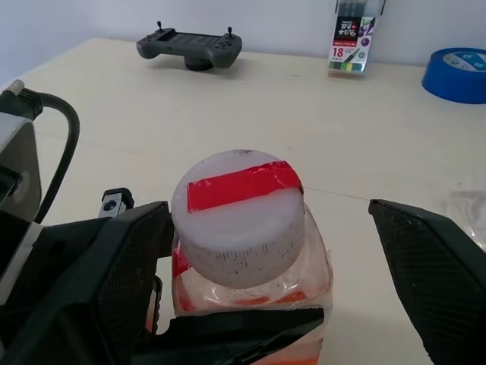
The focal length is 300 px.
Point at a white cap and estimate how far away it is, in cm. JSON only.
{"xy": [241, 243], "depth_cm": 8.1}
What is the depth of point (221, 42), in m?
0.552
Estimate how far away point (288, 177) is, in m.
0.093
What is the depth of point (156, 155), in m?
0.403
